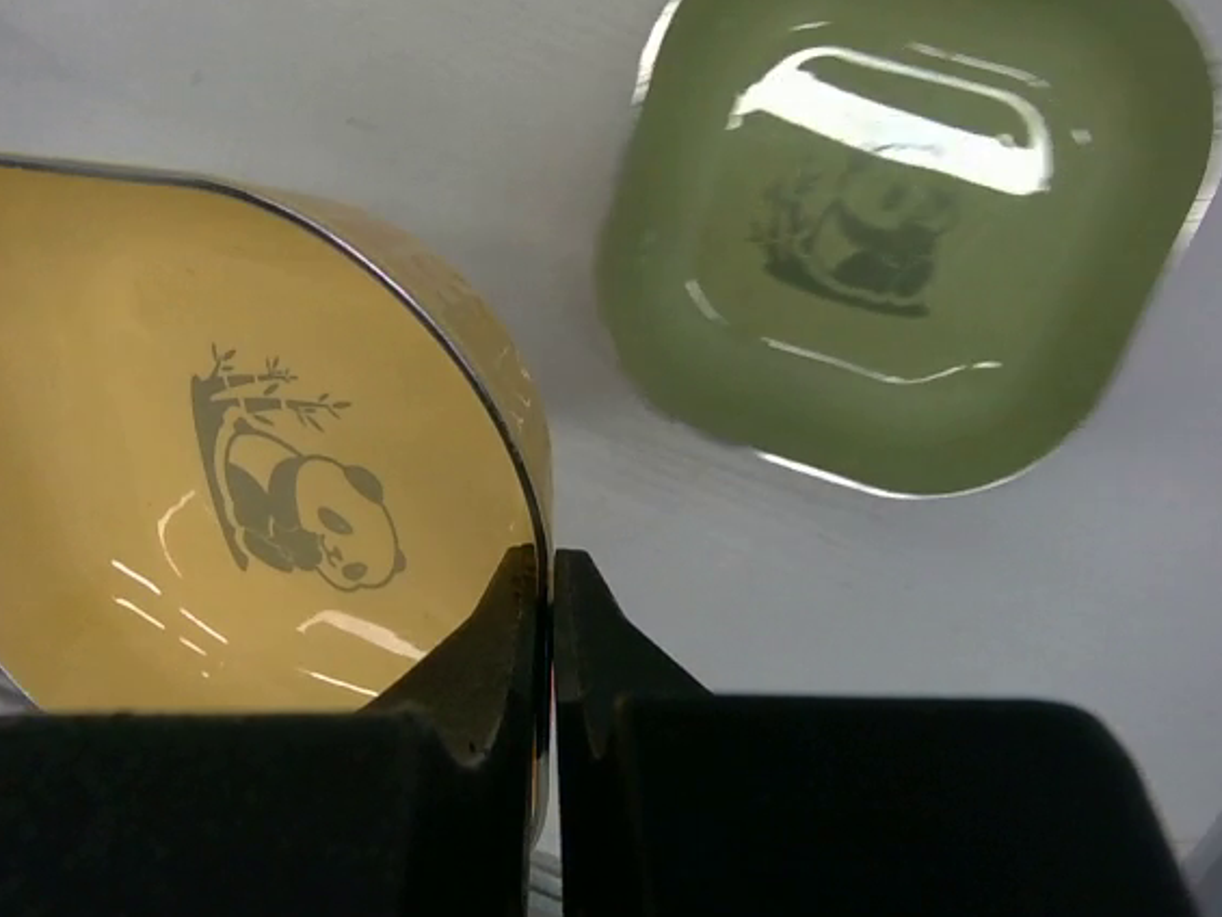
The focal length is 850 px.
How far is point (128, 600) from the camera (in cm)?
20.2
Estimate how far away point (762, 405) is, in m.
0.262
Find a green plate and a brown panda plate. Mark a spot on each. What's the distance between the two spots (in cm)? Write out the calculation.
Green plate: at (922, 167), depth ≈ 25.0 cm
Brown panda plate: at (217, 455), depth ≈ 18.9 cm
Offset across the image ≈ 20.2 cm
Depth offset = 25.0 − 18.9 = 6.1 cm
Straight-line distance = √(offset across the image² + depth offset²) = √(20.2² + 6.1²) = 21.1 cm
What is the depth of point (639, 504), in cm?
32.5
